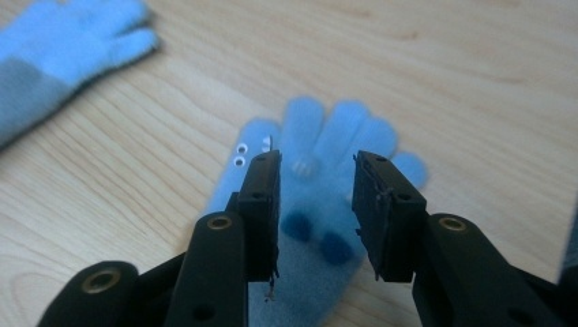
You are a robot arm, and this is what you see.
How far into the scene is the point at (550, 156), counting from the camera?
Approximately 14.9 centimetres.
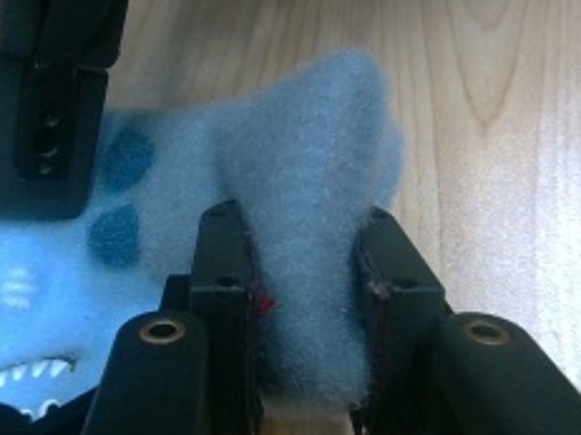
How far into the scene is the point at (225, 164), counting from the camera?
Approximately 9.7 centimetres.
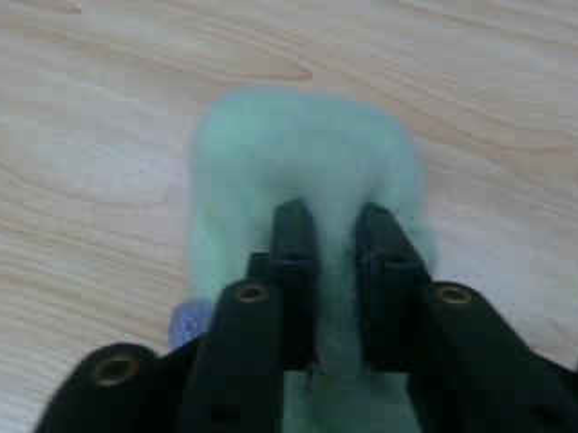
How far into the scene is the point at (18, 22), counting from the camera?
Approximately 15.5 centimetres.
